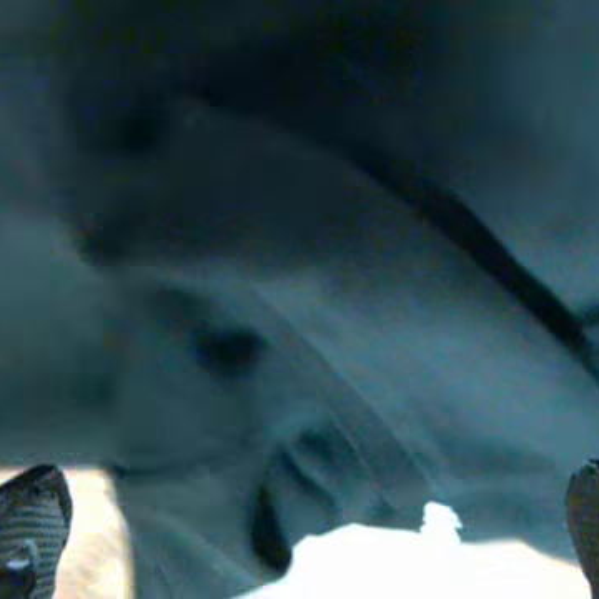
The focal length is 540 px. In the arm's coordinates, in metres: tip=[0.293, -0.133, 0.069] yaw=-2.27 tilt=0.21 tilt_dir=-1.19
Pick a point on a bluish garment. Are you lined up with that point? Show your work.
Bluish garment: pixel (370, 257)
Going straight down, the gripper lands at: (292, 342)
Offset right in the image ≈ 0.023 m
Offset up in the image ≈ 0.027 m
Image right, in the arm's axes = (cos(yaw), sin(yaw)) = (cos(-2.27), sin(-2.27)) = (-0.644, -0.765)
Image up, in the arm's axes = (-sin(yaw), cos(yaw)) = (0.765, -0.644)
Move = offset right × image right + offset up × image up = 0.023 × (-0.644, -0.765) + 0.027 × (0.765, -0.644) = (0.006, -0.035) m
Goal = tip + move = (0.293, -0.133) + (0.006, -0.035) = (0.299, -0.168) m
Length of the move = √(0.006² + (-0.035)²) = 0.036 m
Lined up (within 0.02 m)? 0.036 ≥ 0.02, so no
